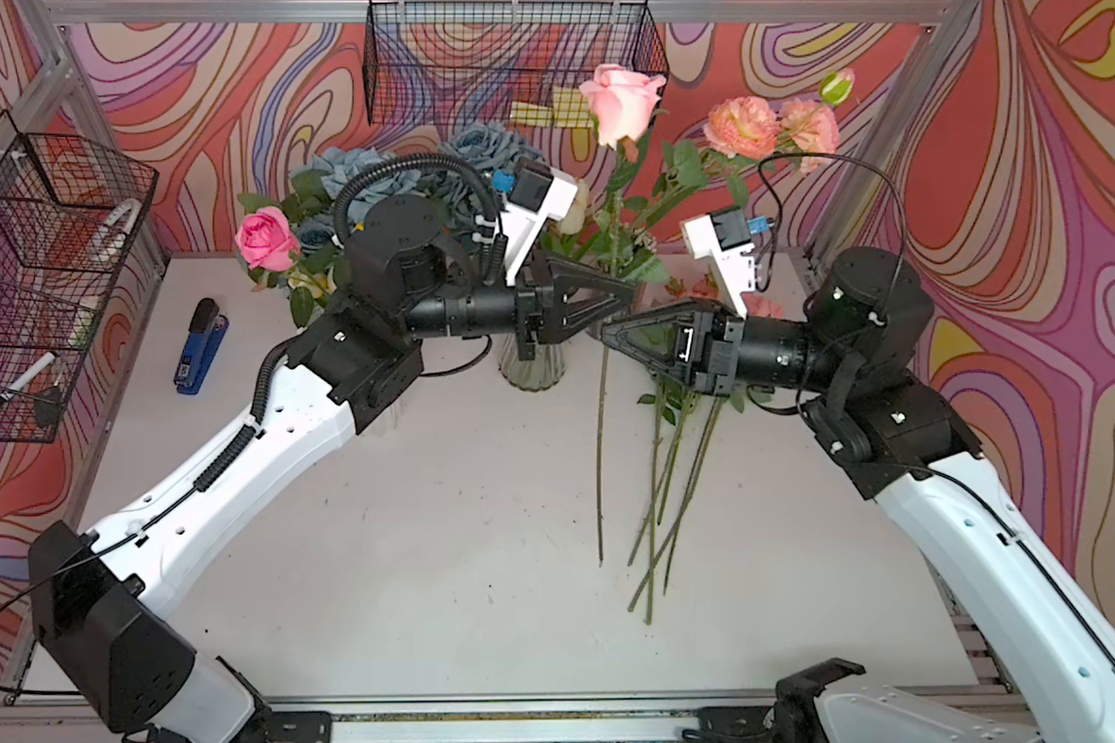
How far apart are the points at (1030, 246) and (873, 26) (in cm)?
36.8
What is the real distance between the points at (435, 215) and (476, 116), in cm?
62.8
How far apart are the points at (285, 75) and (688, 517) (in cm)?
83.8
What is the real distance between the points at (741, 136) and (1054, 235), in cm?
41.2
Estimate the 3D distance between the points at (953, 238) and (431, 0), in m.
0.762
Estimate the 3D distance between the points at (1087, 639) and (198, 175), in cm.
115.4
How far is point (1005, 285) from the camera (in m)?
0.843
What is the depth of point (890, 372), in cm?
52.0
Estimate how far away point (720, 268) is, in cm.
54.9
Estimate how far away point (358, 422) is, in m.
0.515
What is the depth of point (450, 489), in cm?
94.6
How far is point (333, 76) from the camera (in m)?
1.007
